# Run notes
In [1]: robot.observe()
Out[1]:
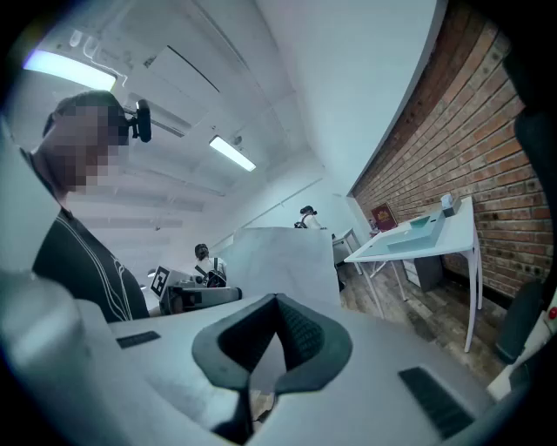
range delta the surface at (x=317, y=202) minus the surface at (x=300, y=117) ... 1.0 meters.
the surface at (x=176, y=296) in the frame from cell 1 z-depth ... 0.2 meters.
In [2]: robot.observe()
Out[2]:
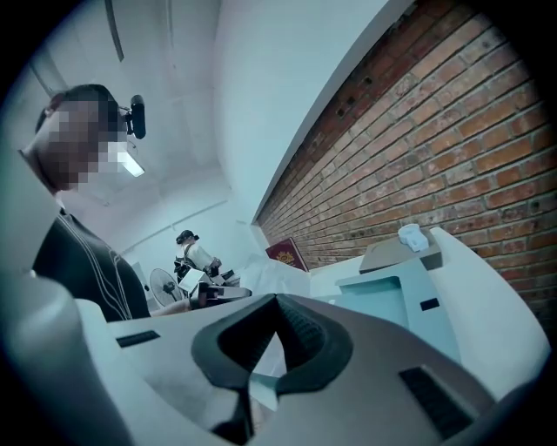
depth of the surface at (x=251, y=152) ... 1.1 meters.
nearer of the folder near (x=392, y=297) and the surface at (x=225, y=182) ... The folder near (x=392, y=297).
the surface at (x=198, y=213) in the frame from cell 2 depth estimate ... 2.4 meters.
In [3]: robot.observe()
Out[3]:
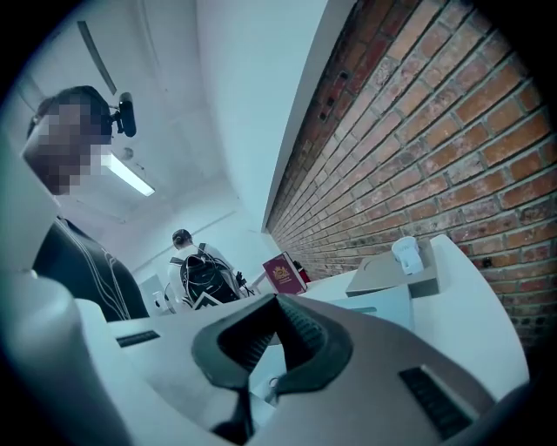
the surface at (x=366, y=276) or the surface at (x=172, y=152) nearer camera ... The surface at (x=366, y=276).
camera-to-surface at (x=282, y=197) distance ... 1.2 meters.
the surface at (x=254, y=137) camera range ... 0.8 meters.
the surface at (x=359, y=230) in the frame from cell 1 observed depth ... 2.7 meters.
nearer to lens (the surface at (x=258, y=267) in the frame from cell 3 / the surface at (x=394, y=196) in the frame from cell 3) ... The surface at (x=394, y=196) in the frame from cell 3.
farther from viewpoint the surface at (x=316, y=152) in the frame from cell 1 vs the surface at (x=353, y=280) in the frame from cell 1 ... The surface at (x=316, y=152) in the frame from cell 1.
